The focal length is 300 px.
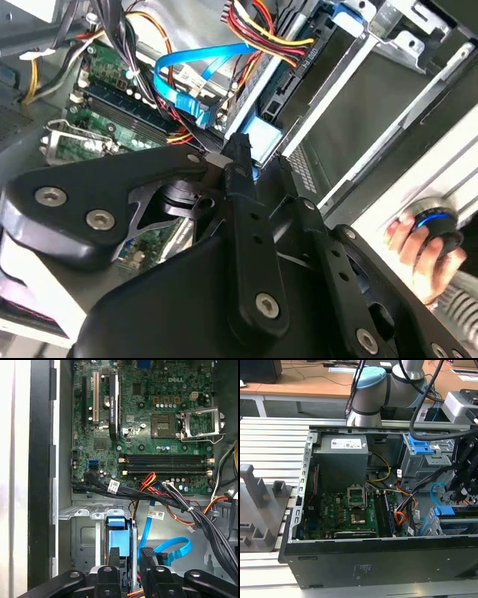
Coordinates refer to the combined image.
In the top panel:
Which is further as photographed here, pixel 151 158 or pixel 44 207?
pixel 151 158

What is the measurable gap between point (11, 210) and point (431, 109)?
0.624 ft

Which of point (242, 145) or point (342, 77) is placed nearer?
point (242, 145)

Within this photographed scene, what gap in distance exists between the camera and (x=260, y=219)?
9.1cm

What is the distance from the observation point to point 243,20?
0.543 ft

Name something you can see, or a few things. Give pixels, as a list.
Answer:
- blue cable (191, 55)

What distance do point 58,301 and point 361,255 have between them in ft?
0.31

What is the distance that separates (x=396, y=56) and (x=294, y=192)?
12.8 centimetres

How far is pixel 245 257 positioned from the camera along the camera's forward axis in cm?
7.3

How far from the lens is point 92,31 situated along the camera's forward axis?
0.889 ft

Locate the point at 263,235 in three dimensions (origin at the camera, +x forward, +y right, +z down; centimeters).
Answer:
(8.4, 0.7, 1.6)

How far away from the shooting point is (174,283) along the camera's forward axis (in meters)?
0.07

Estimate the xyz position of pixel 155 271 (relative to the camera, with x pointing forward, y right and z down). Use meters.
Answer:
(0.067, -0.018, 0.021)

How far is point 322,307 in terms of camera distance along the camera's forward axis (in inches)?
3.01

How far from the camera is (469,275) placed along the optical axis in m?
0.65

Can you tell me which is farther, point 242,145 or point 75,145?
point 75,145

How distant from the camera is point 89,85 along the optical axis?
29.7 cm

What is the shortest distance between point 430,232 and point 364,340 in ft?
1.27
